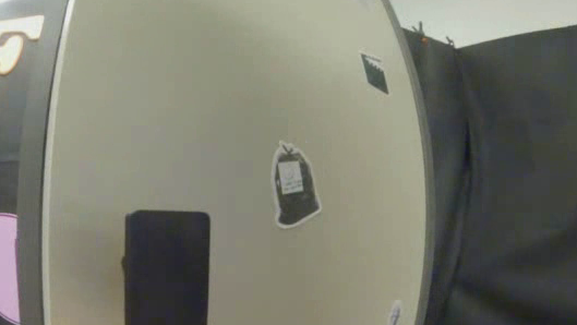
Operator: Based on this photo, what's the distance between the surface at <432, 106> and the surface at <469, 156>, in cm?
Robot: 20 cm
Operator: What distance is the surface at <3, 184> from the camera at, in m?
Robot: 0.53 m
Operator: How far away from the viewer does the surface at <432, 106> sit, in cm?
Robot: 100 cm
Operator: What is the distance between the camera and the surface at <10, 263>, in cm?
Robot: 50 cm
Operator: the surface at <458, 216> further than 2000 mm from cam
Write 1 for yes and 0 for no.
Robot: 0
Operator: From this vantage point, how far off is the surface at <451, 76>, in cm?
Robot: 105 cm
